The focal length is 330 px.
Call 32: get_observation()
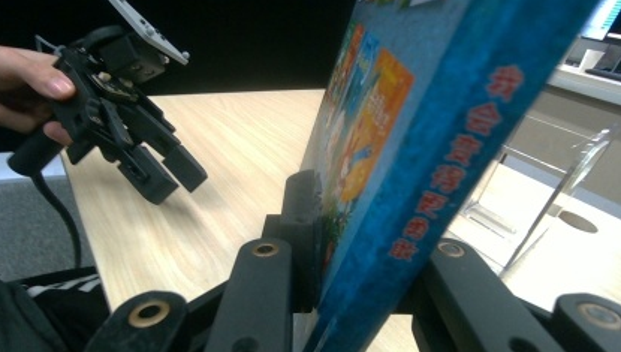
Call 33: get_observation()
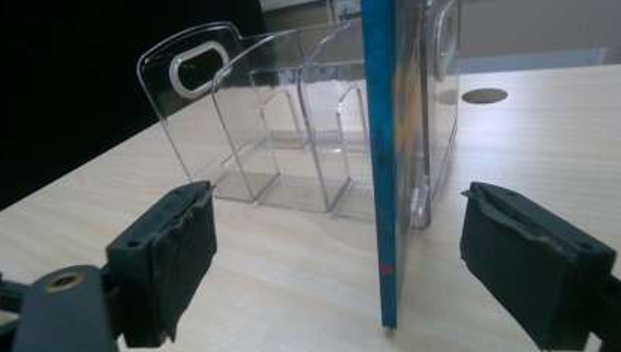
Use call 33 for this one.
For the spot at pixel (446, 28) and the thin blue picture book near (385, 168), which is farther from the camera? spot at pixel (446, 28)
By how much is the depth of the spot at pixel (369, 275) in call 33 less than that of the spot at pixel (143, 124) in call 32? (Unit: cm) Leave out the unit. 6.8
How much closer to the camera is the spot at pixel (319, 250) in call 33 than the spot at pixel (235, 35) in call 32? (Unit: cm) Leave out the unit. 106.3
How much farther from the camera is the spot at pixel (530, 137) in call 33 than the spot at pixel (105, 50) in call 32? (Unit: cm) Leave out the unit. 5.3
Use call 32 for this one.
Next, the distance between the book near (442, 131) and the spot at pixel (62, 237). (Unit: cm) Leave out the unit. 130.9
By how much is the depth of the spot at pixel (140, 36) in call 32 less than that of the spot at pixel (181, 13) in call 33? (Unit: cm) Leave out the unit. 110.6
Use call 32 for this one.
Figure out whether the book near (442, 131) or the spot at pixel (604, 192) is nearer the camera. book near (442, 131)
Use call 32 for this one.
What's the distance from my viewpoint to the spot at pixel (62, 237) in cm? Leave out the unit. 104.1
